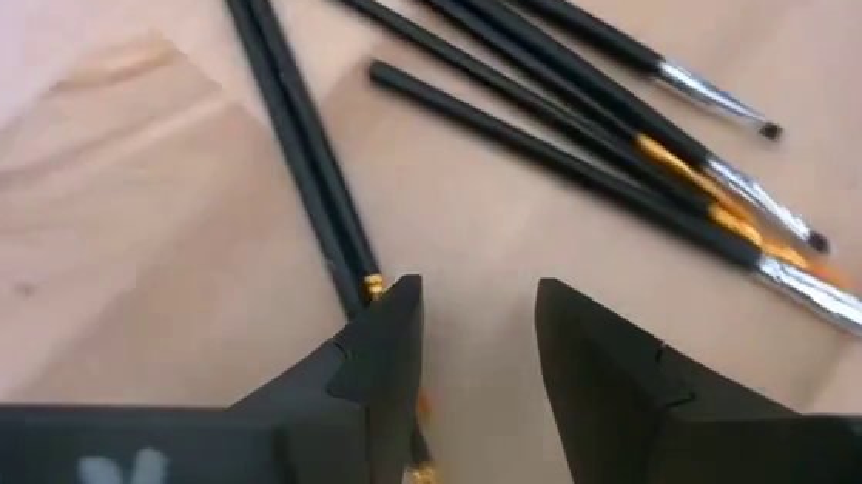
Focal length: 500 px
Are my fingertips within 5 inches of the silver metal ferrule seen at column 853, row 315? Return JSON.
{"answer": true}

